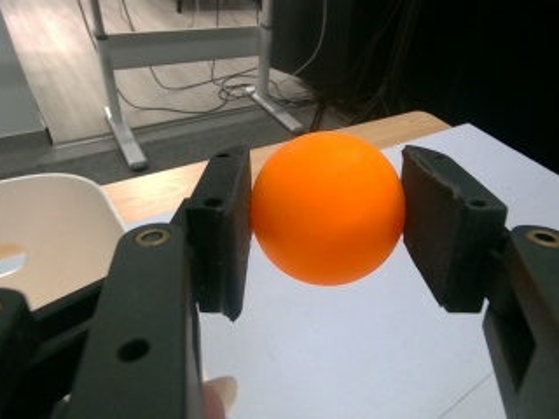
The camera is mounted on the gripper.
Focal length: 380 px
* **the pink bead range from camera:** no pink bead in this image
* **orange ball (x, y):** <327, 208>
* **depth offset pixel <170, 131> relative to pixel <507, 250>:** 5.9 ft
